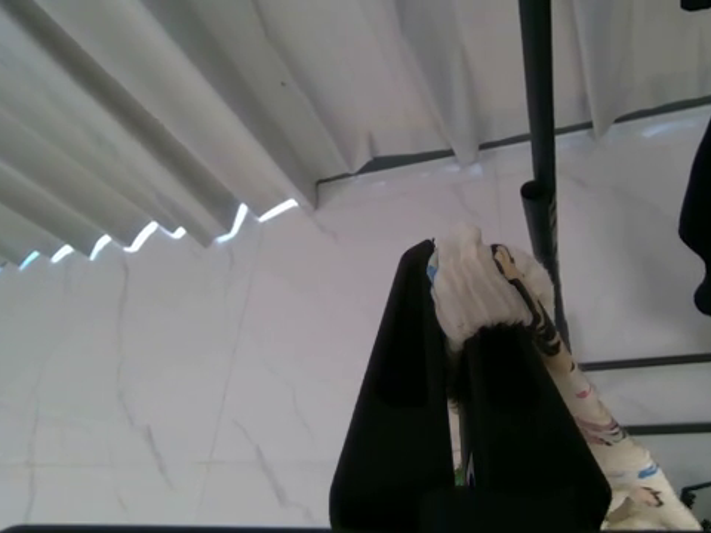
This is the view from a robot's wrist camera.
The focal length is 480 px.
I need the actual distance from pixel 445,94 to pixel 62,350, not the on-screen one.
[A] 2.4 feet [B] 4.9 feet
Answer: B
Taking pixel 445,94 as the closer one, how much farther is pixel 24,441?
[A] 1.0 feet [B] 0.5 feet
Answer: A
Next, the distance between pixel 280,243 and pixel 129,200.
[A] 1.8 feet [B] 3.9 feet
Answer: A
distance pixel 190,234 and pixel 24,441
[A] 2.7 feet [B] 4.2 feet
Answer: A
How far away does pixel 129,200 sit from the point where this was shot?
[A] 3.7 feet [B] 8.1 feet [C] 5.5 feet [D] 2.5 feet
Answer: C
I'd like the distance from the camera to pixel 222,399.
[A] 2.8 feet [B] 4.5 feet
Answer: B
